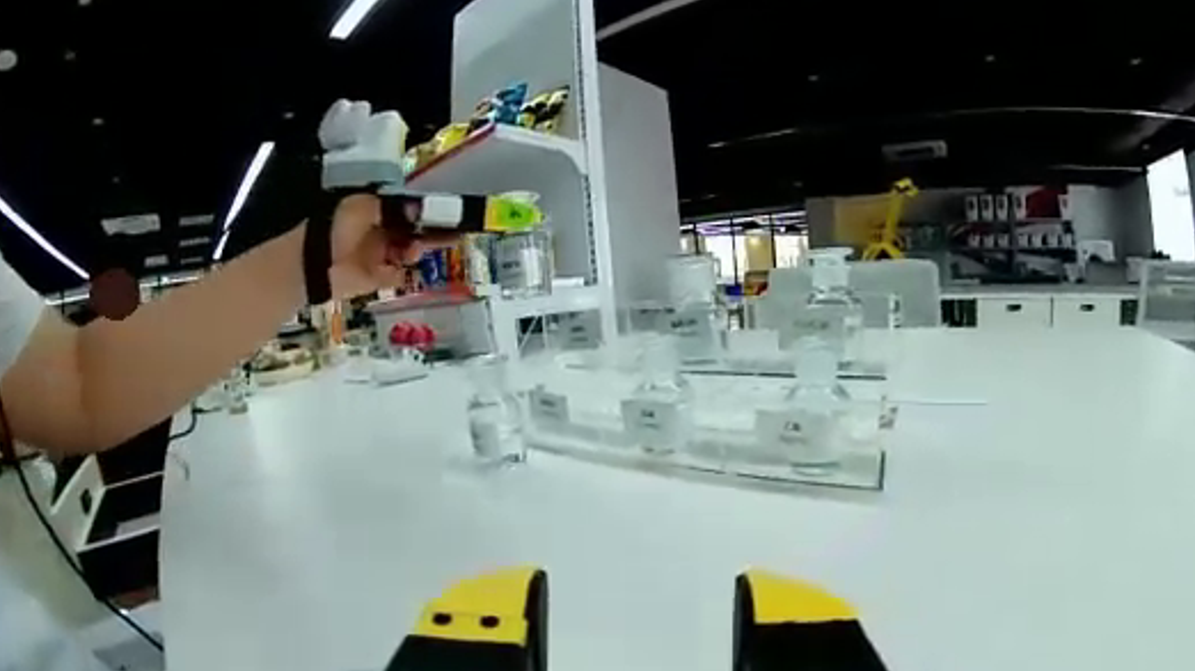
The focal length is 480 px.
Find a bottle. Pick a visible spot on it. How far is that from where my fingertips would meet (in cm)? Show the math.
Where the fingertips would meet: pixel (684, 540), depth ≈ 12.8 cm
Bottle: pixel (495, 411), depth ≈ 37.4 cm
Forward = object depth − fingertip depth = 37.4 − 12.8 = 24.6 cm
Right of the fingertips ≈ -13.1 cm
Down from the fingertips ≈ 0.0 cm
Straight-line distance = √(forward² + right² + down²) = √(24.6² + (-13.1)² + 0.0²) = 27.9 cm
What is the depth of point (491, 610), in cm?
7.4
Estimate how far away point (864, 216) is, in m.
2.426
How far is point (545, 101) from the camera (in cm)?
118.8
